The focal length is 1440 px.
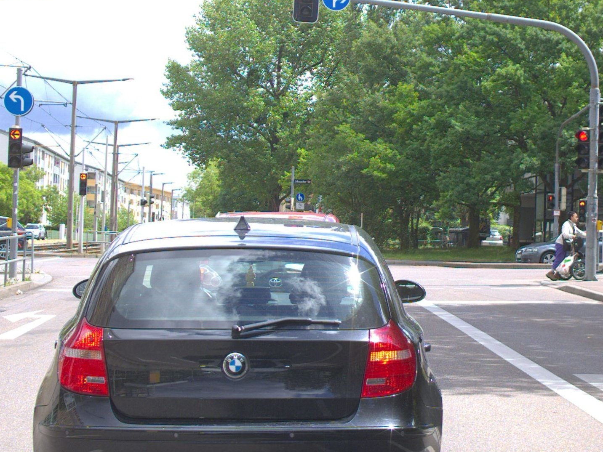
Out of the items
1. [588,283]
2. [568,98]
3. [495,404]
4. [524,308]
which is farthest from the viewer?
[568,98]

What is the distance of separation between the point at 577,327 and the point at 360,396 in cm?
1363

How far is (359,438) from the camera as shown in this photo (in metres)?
5.55

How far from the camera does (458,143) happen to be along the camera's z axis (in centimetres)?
5898

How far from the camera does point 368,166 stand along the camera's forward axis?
221 ft

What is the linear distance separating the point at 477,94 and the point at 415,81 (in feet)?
52.1

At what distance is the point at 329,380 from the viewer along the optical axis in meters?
5.51

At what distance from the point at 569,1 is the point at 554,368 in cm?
5117

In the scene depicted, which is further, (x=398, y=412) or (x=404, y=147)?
(x=404, y=147)

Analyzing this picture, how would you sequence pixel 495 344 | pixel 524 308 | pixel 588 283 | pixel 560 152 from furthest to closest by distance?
pixel 560 152 → pixel 588 283 → pixel 524 308 → pixel 495 344

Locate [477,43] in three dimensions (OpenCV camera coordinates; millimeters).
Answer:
(7395, -7621, 60464)

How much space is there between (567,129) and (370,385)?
51078 mm

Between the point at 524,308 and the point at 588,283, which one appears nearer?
the point at 524,308

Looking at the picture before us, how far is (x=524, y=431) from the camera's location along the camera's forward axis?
9.79 meters

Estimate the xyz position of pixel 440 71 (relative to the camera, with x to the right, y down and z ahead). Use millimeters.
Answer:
(5792, -6397, 59967)

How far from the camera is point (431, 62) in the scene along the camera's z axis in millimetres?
60580

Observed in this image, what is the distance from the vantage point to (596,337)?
17313 millimetres

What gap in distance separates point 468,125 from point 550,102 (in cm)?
363

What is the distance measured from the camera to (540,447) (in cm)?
920

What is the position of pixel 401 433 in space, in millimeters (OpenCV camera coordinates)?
(387, 792, 5556)

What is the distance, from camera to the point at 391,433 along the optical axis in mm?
5509

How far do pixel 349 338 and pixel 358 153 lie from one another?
6237cm

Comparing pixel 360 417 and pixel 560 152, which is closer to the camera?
pixel 360 417
